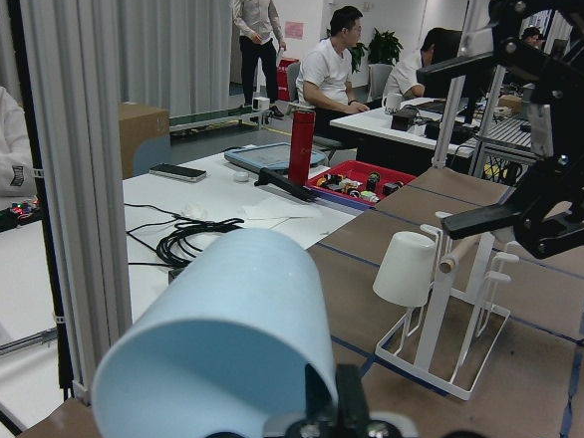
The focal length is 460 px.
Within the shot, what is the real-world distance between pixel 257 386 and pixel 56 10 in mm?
327

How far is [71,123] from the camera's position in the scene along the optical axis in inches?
15.32

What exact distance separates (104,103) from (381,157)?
1.876 metres

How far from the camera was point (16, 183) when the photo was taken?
1312 millimetres

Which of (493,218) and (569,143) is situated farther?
(493,218)

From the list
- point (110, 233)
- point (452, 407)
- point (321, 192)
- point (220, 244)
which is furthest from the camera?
point (321, 192)

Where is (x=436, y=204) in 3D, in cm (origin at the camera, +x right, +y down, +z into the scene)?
(36.6, -3.7, 116.9)

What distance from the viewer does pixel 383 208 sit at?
1.119 m

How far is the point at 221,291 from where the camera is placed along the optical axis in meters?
0.137

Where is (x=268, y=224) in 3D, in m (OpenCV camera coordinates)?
(-0.058, 0.014, 1.146)

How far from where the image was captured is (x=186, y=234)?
1047mm

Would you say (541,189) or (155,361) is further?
(541,189)

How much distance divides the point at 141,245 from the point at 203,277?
90.2cm

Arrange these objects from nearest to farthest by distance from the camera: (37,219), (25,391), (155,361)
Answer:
(155,361), (25,391), (37,219)

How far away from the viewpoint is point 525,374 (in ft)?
2.032

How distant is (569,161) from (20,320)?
789 mm

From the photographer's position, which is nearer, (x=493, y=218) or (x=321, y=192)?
(x=493, y=218)

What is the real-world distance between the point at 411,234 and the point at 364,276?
0.219m

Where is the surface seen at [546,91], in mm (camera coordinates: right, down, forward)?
(142, -72, 256)

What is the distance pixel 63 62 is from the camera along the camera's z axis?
37.0 centimetres

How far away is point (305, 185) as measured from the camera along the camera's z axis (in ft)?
4.405

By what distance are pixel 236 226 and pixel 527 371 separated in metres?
0.684

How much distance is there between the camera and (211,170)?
4.795 ft
